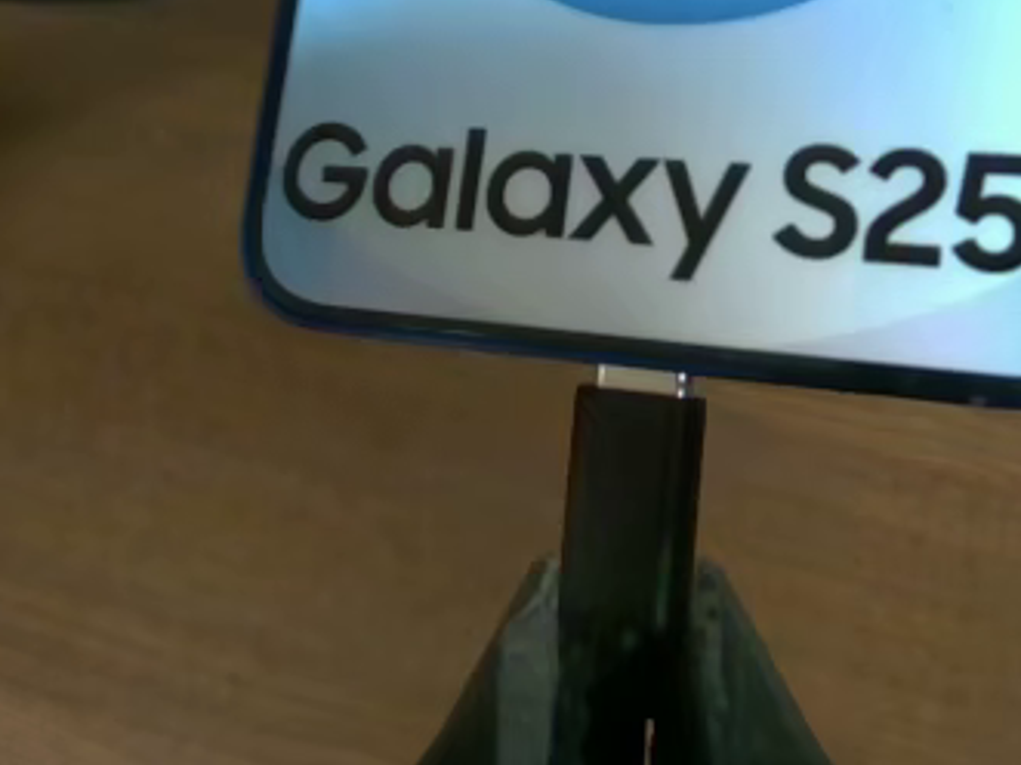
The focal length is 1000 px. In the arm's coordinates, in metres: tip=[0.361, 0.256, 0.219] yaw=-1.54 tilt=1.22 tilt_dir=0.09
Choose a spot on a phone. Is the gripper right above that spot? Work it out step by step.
Phone: pixel (723, 115)
Going straight down, the gripper lands at: (646, 604)
Gap right in the picture ≈ 0.012 m
Gap up in the picture ≈ 0.023 m
Picture right, in the arm's axes = (cos(yaw), sin(yaw)) = (cos(-1.54), sin(-1.54)) = (0.031, -1.000)
Picture up, in the arm's axes = (-sin(yaw), cos(yaw)) = (1.000, 0.031)
Move = gap right · picture right + gap up · picture up = 0.012 · (0.031, -1.000) + 0.023 · (1.000, 0.031) = (0.023, -0.011) m
Target = tip + move = (0.361, 0.256) + (0.023, -0.011) = (0.384, 0.245) m
Length of the move = √(0.023² + (-0.011)²) = 0.025 m
Lined up (within 0.02 m)? 0.025 ≥ 0.02, so no
